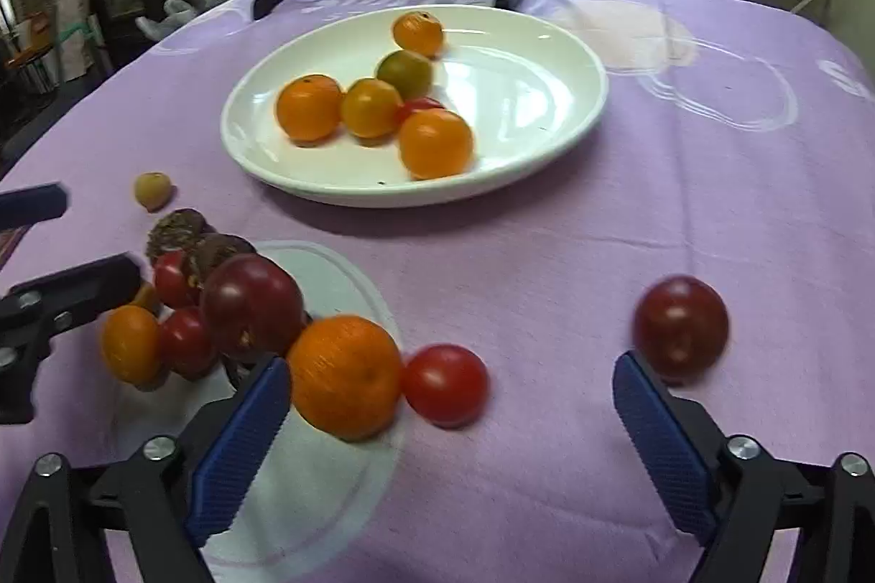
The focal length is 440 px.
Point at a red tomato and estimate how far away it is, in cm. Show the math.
Pixel: (444, 385)
Endpoints: (405, 364), (486, 404)
Span in pixels = sqrt((486 - 405)^2 + (404 - 364)^2) = 90 px
True span: about 3.2 cm
Depth = focal length * true span / span in pixels = 440 * 3.2 / 90 = 15.6 cm
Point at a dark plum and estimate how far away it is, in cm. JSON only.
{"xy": [251, 301], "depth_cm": 13.5}
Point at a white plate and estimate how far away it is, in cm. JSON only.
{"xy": [523, 63], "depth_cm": 32.0}
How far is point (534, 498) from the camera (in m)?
0.134
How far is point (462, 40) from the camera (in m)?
0.348
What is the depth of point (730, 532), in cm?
4.7
